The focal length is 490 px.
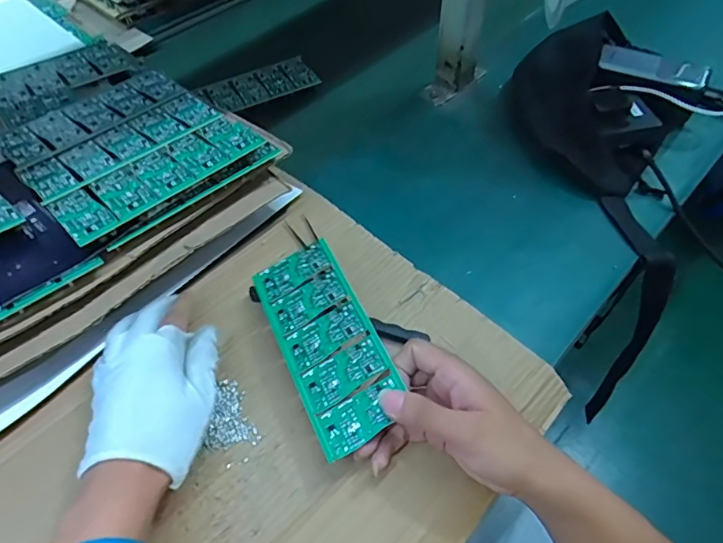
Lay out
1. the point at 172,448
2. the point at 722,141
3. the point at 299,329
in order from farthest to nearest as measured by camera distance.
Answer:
the point at 722,141, the point at 299,329, the point at 172,448

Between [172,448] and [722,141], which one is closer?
[172,448]

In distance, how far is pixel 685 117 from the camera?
0.544 meters

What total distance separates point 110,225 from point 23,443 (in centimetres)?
18.3

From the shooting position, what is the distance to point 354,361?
380 millimetres

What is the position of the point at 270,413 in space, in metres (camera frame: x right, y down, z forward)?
(-0.074, 0.114, 0.400)

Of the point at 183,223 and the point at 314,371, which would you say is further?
the point at 183,223

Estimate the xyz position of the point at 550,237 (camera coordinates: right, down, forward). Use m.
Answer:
(0.198, -0.036, 0.519)

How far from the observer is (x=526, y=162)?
1.805 feet

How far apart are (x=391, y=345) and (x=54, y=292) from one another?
273 mm

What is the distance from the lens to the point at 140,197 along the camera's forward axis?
41.3 centimetres

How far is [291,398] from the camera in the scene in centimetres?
40.5

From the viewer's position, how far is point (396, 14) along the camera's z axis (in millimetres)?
678

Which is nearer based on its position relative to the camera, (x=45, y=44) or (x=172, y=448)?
(x=172, y=448)

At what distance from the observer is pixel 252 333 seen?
44.0 centimetres

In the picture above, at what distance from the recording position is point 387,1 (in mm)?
696

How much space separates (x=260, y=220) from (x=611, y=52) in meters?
0.444

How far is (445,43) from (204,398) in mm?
489

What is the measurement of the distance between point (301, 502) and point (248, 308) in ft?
0.569

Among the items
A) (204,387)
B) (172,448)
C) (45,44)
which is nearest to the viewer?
(172,448)

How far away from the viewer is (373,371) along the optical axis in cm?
37.2

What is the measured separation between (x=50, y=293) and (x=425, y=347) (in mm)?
290

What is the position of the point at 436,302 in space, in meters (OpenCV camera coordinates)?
(0.069, 0.029, 0.456)
